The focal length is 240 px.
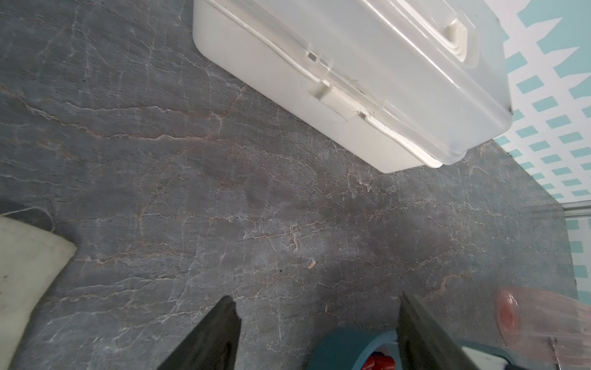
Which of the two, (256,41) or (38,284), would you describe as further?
(256,41)

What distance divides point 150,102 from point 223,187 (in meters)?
0.080

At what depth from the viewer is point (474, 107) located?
16.9 cm

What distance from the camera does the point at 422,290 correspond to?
0.285 metres

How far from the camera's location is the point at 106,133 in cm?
17.3

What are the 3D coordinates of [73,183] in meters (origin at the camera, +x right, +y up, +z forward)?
(-0.138, 0.001, 0.161)

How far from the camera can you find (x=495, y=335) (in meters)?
0.338

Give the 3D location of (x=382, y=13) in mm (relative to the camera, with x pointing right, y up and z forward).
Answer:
(53, 97, 138)

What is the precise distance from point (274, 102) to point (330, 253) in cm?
15.0

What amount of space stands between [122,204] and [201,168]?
0.179 feet

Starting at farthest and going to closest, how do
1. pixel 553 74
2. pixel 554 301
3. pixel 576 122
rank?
pixel 576 122 → pixel 553 74 → pixel 554 301

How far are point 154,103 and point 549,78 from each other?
1.865 ft

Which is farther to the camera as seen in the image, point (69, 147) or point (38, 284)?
point (69, 147)

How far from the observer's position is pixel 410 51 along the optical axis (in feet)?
0.489

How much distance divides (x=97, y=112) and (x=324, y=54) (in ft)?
0.526

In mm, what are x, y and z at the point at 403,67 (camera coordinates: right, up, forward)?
(75, 76, 158)

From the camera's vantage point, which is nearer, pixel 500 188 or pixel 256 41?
pixel 256 41

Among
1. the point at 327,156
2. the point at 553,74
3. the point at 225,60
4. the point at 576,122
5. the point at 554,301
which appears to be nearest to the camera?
the point at 225,60

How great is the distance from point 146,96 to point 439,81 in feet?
0.706

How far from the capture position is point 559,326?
0.971ft

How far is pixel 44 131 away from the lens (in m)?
0.160

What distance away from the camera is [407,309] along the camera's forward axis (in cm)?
8.4

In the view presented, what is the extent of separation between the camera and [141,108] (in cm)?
18.5
